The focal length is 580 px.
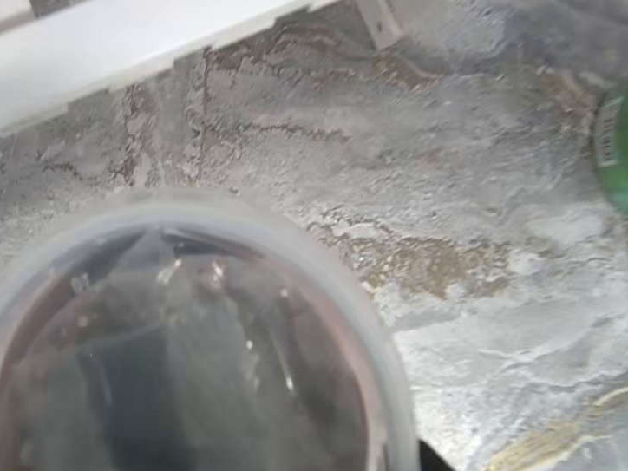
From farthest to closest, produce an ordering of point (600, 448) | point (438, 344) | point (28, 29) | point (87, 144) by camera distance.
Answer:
1. point (600, 448)
2. point (438, 344)
3. point (87, 144)
4. point (28, 29)

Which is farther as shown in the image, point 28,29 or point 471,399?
point 471,399

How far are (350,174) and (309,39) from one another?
6.8 centimetres

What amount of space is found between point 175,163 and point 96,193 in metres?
0.041

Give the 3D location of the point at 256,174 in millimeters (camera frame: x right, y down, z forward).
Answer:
(-30, -29, 287)

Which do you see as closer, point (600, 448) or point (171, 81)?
point (171, 81)

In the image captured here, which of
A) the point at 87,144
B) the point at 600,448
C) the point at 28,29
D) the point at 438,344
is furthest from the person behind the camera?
the point at 600,448

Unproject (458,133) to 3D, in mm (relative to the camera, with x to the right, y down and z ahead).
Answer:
(69, -51, 316)

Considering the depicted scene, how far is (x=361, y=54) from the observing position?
0.304m

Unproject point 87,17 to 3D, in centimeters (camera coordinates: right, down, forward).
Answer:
(-5.9, -5.3, 13.8)

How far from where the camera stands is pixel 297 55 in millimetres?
295

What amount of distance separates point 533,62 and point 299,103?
0.412 ft

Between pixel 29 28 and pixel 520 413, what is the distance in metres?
0.277

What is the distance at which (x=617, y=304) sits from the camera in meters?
0.336

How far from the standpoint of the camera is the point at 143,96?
272 millimetres

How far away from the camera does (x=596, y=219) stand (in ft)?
1.100

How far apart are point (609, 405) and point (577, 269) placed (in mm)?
60

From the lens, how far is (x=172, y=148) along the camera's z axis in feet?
0.904

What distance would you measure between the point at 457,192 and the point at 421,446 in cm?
22.7

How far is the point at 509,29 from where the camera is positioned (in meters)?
0.327

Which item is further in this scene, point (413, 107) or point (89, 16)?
point (413, 107)

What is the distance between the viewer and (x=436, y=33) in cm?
31.6

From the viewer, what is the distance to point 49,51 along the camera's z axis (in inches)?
5.30
